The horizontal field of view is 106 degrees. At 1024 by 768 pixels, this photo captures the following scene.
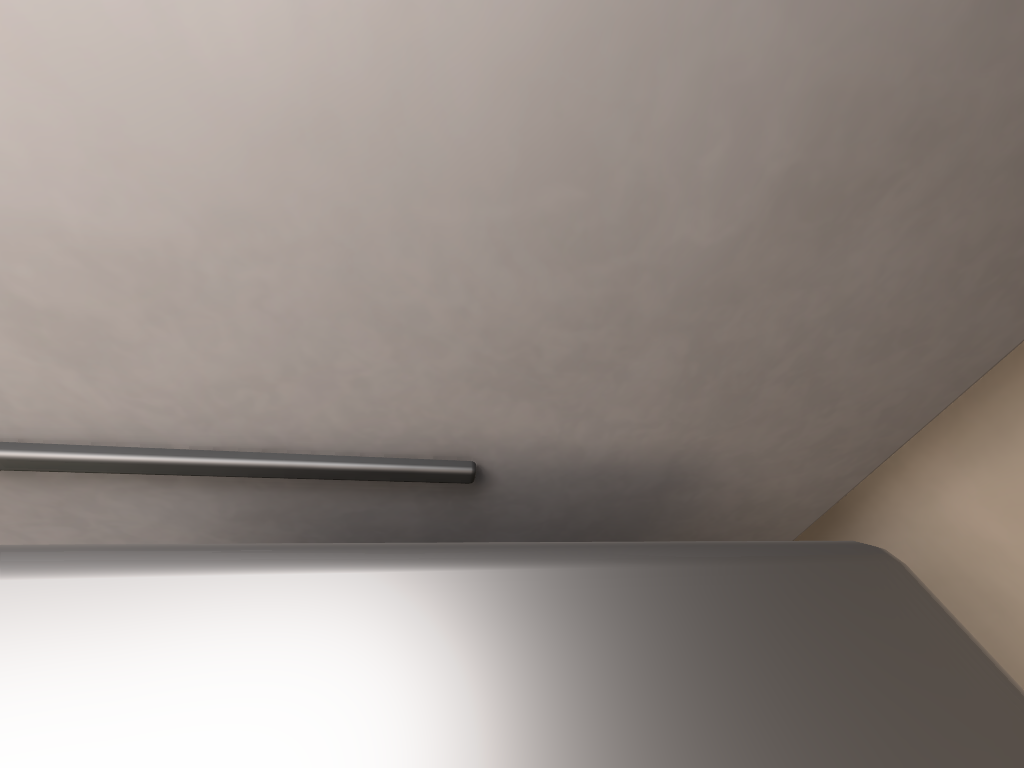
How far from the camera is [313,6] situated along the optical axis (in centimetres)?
23.4

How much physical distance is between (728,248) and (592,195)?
0.148 metres

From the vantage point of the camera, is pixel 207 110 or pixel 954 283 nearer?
pixel 207 110

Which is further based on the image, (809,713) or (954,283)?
(954,283)

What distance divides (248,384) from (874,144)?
61.2 centimetres

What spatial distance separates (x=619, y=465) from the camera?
54.9cm

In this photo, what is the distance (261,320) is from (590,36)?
346mm

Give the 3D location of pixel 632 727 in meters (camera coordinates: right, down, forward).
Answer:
(0.056, 0.158, 0.177)

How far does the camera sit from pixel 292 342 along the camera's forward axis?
14.57 inches

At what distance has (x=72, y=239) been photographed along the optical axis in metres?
0.295

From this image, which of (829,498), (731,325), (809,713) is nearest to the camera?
(809,713)

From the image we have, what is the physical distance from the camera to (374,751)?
154 millimetres

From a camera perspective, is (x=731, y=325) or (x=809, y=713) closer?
(x=809, y=713)

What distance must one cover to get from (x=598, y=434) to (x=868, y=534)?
1.010 metres

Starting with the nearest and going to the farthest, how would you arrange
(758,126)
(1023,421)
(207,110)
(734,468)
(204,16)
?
1. (204,16)
2. (207,110)
3. (758,126)
4. (734,468)
5. (1023,421)

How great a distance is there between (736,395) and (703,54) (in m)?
0.362

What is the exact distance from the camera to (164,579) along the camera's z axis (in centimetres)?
18.6

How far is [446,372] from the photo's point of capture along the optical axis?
16.27 inches

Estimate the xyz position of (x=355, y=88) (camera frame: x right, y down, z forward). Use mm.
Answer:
(-106, -200, 260)

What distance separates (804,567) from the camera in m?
0.268

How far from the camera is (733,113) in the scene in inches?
11.65

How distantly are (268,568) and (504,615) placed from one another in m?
0.126

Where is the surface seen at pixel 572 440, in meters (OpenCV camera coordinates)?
(0.079, 0.074, 0.505)
